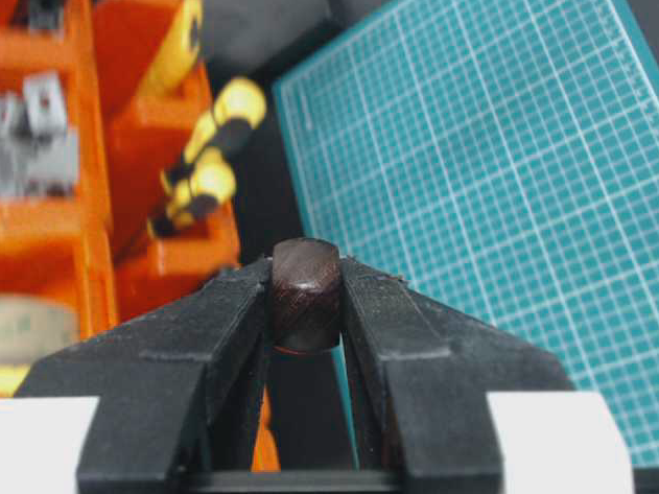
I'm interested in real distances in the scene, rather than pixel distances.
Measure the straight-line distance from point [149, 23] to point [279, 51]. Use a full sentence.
From point [149, 23] to point [279, 51] it is 16.3 cm.
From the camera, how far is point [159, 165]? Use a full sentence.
The camera sees point [159, 165] at a depth of 48.3 cm.
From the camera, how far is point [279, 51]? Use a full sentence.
The camera's distance to point [279, 51] comes out to 63.6 cm.
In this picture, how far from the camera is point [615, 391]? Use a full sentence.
The z-distance from the camera to point [615, 391] is 41.3 cm.
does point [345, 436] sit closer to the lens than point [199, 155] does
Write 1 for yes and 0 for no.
0
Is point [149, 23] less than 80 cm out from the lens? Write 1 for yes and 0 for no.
1
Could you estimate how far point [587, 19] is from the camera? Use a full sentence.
Point [587, 19] lies at roughly 47.4 cm from the camera.
